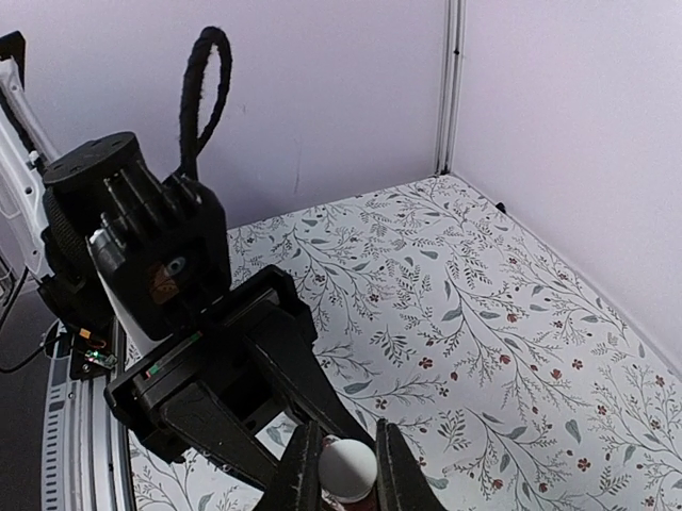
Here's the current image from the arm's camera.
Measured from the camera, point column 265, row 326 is 13.8cm away.
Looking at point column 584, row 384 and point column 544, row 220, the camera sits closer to point column 584, row 384.
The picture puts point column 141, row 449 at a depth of 33.6cm.
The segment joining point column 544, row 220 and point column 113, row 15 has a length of 82.3cm.
